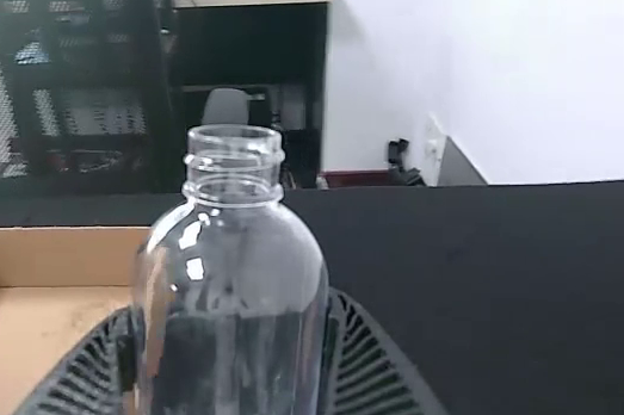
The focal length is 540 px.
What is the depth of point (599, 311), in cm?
33.5
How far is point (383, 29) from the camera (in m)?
1.572
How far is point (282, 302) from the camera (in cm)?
10.9
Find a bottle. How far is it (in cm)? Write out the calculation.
Location: (230, 278)
Edge pixels: (144, 318), (325, 318)
Apparent size = 325 - 144 = 181 px
Physical size: about 3.8 cm
Distance from the camera = focal length * physical size / apparent size = 540 * 3.8 / 181 = 11.3 cm
